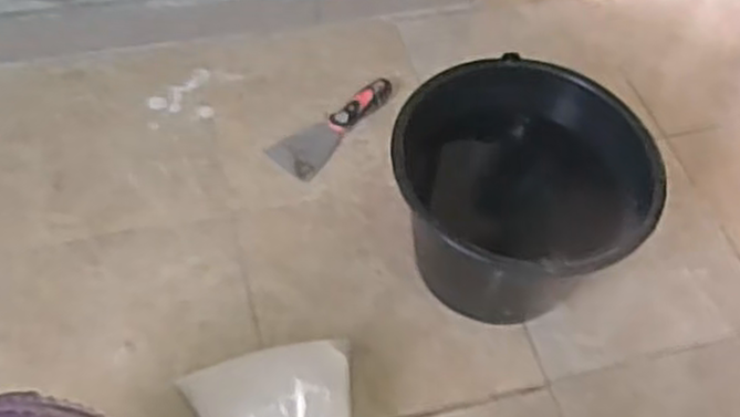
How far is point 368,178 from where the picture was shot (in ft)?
3.418

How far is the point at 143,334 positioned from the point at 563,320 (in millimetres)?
468

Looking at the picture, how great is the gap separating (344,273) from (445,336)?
0.135m

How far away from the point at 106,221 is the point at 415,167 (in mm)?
366

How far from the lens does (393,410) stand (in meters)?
0.877

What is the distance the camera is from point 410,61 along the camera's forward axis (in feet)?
3.869

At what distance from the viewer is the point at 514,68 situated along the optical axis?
900mm

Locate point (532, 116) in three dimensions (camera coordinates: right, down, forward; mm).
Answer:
(175, -100, 904)

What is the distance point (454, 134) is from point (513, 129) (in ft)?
0.212

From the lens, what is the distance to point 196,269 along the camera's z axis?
948mm

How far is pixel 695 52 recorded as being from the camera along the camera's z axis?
1.228m

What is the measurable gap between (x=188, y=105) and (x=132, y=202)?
164mm

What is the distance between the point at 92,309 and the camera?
905 mm

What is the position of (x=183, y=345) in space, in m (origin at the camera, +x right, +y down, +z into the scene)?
(-0.200, 0.146, 0.892)

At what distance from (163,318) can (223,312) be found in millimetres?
65

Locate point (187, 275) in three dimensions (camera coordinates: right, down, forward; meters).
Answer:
(-0.206, 0.076, 0.942)

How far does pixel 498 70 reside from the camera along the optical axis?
90.2 centimetres

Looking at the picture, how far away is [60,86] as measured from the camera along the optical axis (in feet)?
3.494
